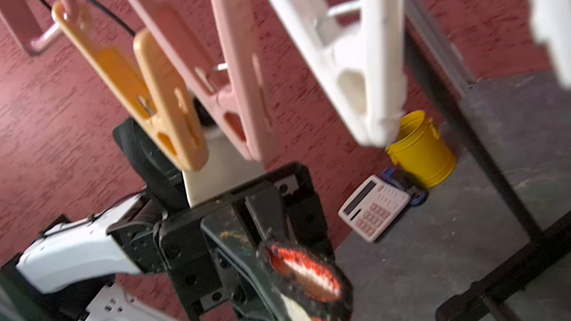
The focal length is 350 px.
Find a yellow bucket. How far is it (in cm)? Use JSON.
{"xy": [421, 153], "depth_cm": 67.6}
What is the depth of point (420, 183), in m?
0.708
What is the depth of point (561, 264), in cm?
41.3
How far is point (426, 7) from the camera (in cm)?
86.7
